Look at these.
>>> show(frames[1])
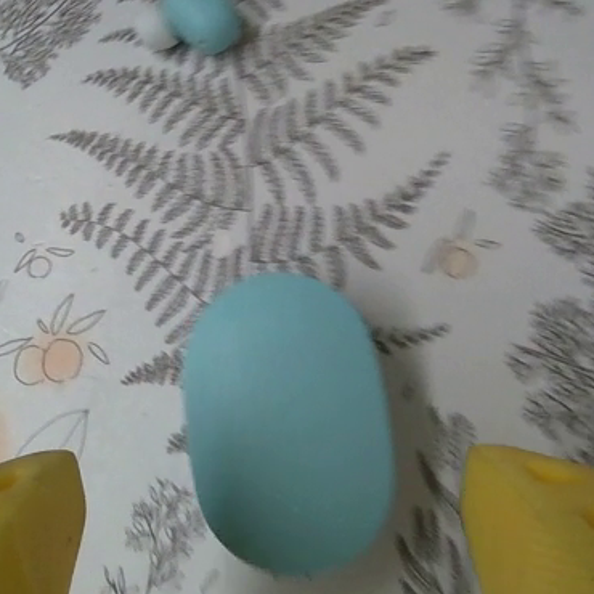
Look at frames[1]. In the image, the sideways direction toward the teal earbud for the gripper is left.
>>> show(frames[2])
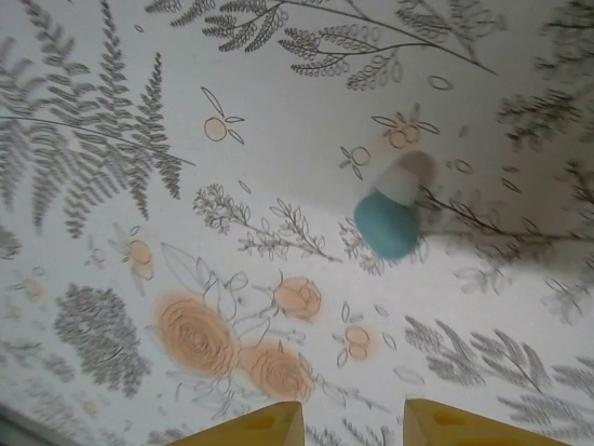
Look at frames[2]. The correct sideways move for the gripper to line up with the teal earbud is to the right.
